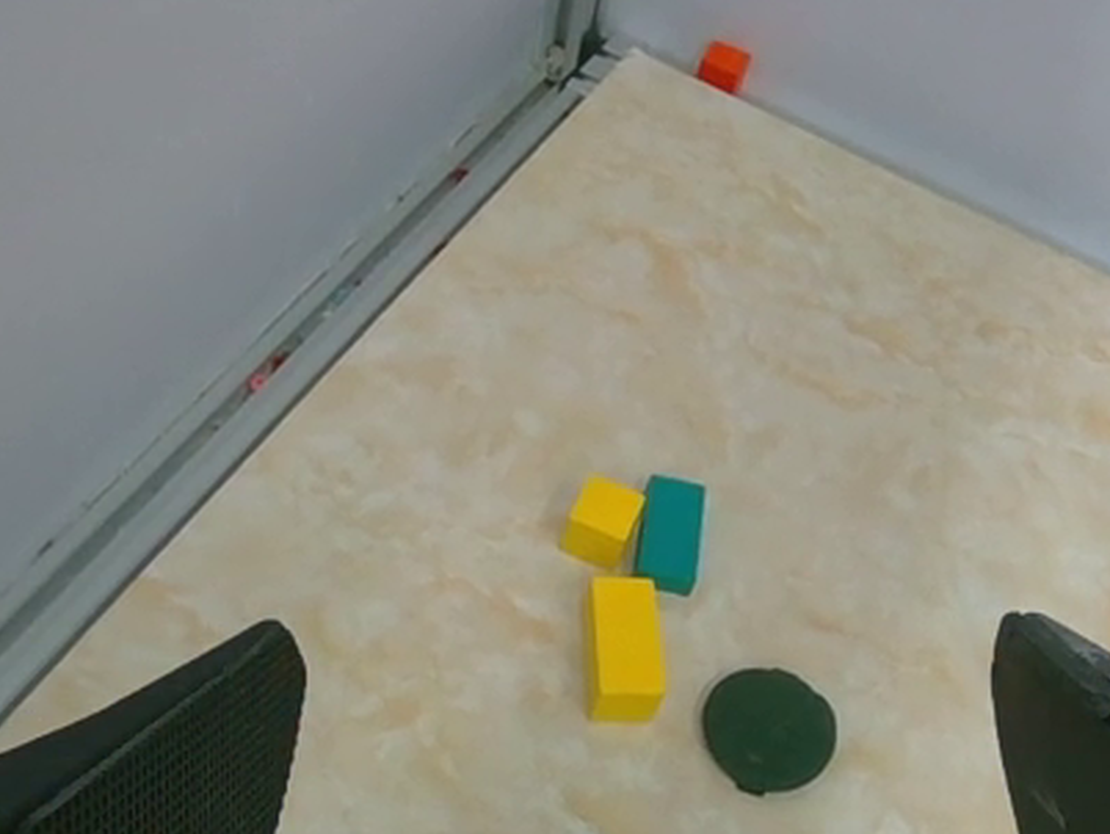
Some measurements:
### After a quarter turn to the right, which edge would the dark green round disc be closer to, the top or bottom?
Bottom

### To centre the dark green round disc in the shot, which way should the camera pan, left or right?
Right

